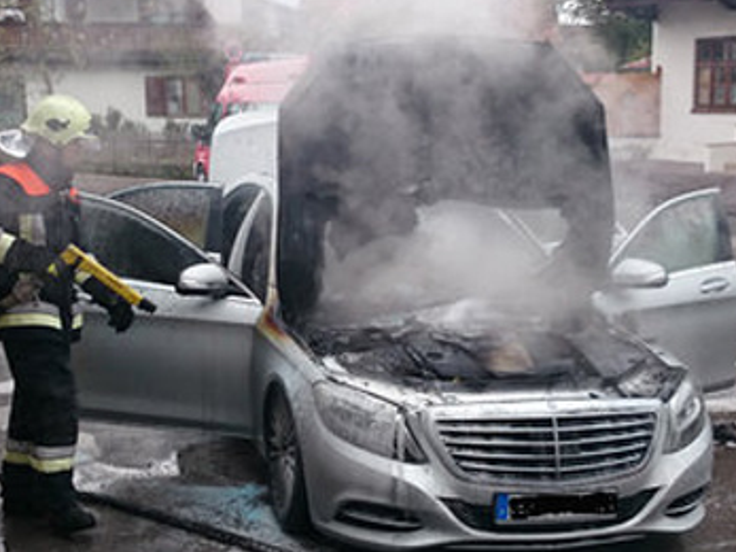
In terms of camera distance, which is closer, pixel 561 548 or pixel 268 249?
pixel 561 548

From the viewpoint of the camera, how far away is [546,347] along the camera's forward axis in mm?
5698

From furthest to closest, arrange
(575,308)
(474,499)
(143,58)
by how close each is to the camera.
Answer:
(143,58) → (575,308) → (474,499)

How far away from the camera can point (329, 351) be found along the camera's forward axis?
5.57 m

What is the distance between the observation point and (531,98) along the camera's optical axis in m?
6.49

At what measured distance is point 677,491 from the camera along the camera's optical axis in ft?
17.5

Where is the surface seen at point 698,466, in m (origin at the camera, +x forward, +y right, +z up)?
(5.43, 1.40, -0.81)

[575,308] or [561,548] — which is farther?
[575,308]

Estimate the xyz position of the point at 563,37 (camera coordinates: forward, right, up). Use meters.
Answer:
(9.26, 1.41, 1.73)

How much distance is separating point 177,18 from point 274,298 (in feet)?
23.8

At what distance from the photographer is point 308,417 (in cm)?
534

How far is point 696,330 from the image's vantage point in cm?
718

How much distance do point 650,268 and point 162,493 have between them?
109 inches

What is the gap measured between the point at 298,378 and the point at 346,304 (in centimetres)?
74

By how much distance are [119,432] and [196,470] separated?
969 mm

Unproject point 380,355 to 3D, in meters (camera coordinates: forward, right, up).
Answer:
(5.52, 0.05, -0.35)

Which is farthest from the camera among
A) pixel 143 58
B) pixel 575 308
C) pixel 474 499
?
pixel 143 58

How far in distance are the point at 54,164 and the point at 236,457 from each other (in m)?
2.10

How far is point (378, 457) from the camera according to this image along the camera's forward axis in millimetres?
5094

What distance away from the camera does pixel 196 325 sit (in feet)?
20.8

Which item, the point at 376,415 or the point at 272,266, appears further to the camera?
the point at 272,266

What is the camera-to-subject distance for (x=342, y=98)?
6291 millimetres

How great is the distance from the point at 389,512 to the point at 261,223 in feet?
7.25
